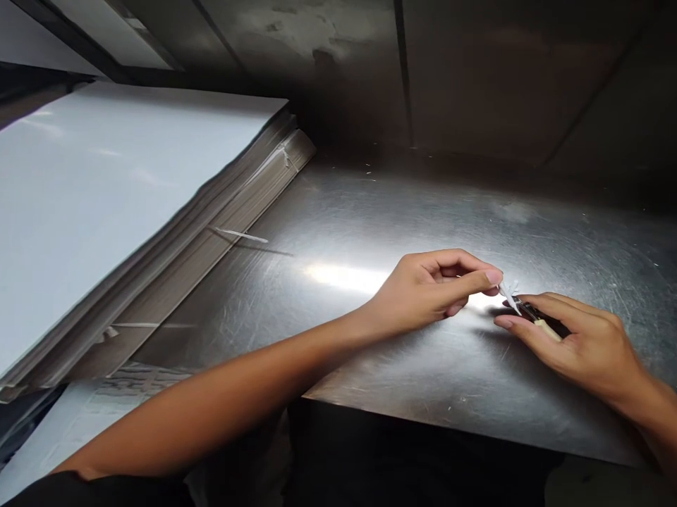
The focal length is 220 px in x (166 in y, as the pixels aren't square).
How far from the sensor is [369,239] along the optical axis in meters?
0.34

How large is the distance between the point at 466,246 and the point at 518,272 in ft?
0.29

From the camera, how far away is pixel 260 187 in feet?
1.34

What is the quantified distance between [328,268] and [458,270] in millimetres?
190

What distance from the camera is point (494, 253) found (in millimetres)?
267

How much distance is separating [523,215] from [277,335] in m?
0.41

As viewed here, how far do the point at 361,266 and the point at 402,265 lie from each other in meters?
0.13

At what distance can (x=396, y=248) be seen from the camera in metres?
0.32

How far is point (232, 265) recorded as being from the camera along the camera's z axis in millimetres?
400

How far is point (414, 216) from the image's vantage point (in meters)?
0.34

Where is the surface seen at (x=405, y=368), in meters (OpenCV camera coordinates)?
(0.071, 0.174, 0.246)

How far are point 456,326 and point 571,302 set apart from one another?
13.4 cm

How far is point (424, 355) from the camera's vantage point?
0.24 m

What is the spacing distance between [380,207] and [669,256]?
0.46 m

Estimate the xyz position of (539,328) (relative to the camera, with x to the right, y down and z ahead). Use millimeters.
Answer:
(173, 93, 153)

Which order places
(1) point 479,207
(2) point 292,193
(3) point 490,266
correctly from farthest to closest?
(2) point 292,193, (1) point 479,207, (3) point 490,266

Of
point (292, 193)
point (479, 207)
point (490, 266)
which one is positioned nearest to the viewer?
point (490, 266)

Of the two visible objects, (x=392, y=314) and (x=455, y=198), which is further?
(x=455, y=198)

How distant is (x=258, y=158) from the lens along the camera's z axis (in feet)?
1.28

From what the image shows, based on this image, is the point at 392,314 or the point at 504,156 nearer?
the point at 392,314

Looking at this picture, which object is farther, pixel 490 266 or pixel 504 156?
pixel 504 156

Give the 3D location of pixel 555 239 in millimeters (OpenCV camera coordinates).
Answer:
(312, -29, 247)

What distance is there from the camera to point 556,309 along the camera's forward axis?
145 millimetres
